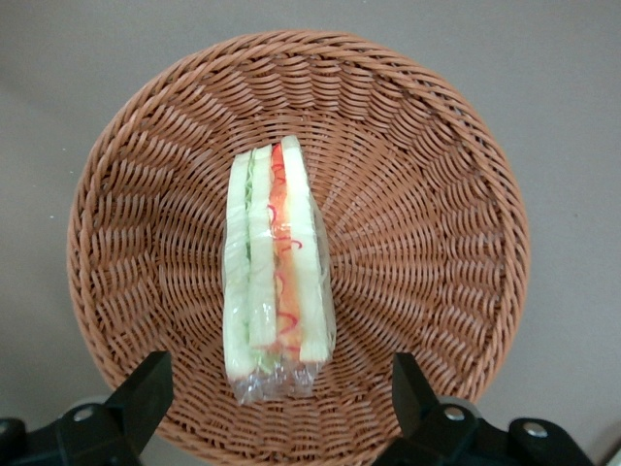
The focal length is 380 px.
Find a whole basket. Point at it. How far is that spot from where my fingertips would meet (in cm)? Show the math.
Where the fingertips would meet: at (285, 358), depth ≈ 16.3 cm
Whole basket: at (414, 188), depth ≈ 27.1 cm
Forward = object depth - fingertip depth = 27.1 - 16.3 = 10.8 cm
Right of the fingertips ≈ 8.5 cm
Down from the fingertips ≈ -8.8 cm
Total distance = √(forward² + right² + down²) = √(10.8² + 8.5² + (-8.8)²) = 16.3 cm
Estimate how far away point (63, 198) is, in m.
0.29
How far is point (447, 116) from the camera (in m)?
0.22
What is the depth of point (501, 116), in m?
0.28
